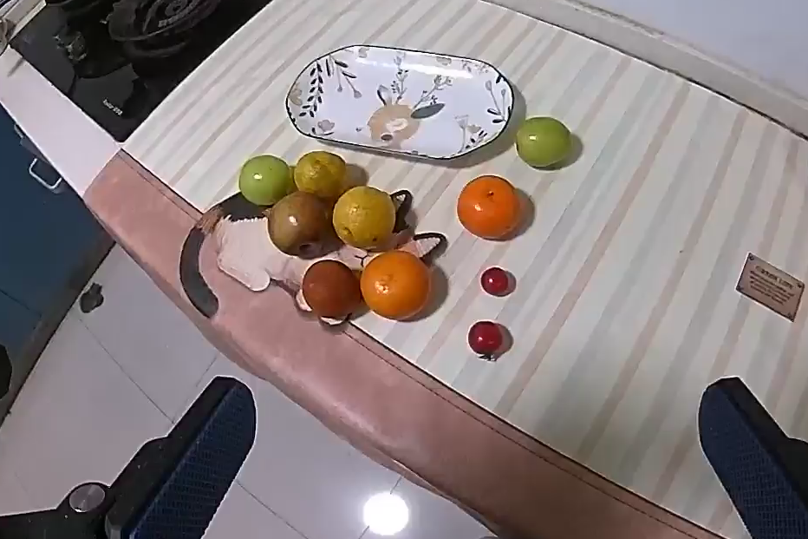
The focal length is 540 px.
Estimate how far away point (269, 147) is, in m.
0.623
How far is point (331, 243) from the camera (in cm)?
55.2
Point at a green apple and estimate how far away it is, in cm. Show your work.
Pixel: (545, 142)
Endpoints: (516, 142), (570, 142)
Apparent span = 570 - 516 = 54 px
Actual span ≈ 5.7 cm
Depth = focal length * actual span / apparent span = 540 * 5.7 / 54 = 57.0 cm
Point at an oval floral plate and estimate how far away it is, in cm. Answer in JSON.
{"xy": [386, 99], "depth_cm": 63.7}
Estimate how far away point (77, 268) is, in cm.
135.0
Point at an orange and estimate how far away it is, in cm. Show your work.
Pixel: (395, 283)
Endpoints: (361, 273), (429, 295)
Apparent span = sqrt((429 - 361)^2 + (295 - 273)^2) = 71 px
Actual span ≈ 6.6 cm
Depth = focal length * actual span / apparent span = 540 * 6.6 / 71 = 50.2 cm
